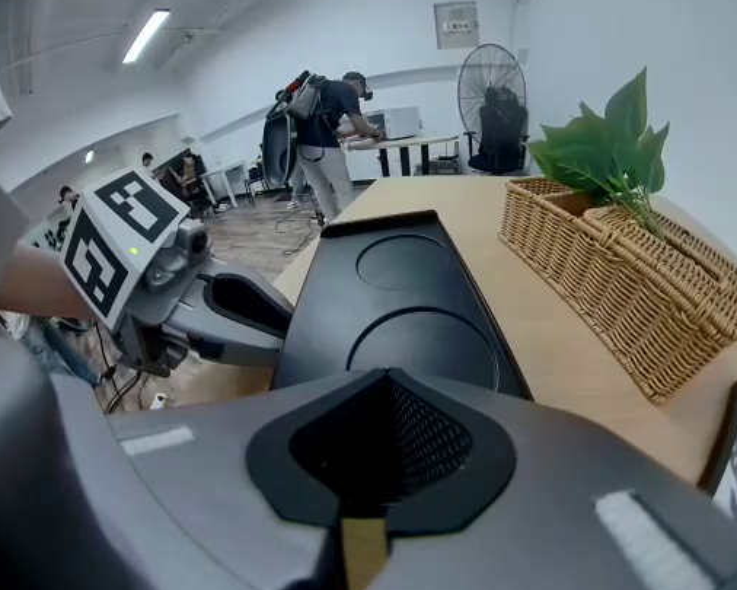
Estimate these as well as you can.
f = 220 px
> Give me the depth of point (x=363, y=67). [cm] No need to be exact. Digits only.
177
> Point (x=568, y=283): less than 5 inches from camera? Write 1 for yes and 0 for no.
0
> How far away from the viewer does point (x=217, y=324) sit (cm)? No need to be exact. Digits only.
15
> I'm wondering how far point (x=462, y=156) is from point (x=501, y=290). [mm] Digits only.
2655
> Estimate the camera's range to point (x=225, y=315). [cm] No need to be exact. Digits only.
15
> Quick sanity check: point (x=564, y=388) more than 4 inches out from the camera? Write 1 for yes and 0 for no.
1
